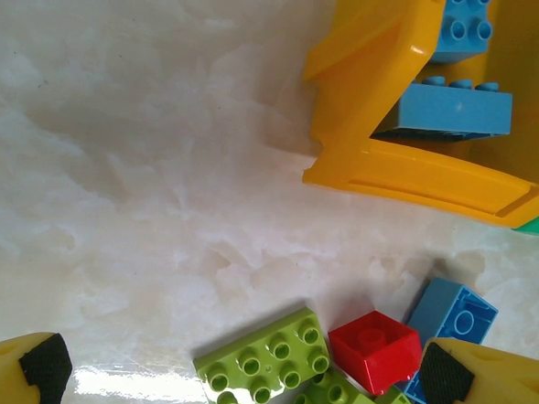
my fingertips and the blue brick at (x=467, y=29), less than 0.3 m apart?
yes

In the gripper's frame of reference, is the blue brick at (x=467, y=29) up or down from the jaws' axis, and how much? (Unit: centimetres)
The up/down offset of the blue brick at (x=467, y=29) from the tool axis, in gripper coordinates, is 8.0 cm up.

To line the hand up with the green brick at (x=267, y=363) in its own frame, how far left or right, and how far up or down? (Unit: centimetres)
Move the gripper 1.2 cm right and 6.3 cm down.

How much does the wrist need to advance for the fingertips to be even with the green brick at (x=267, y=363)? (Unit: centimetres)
5.5 cm forward.

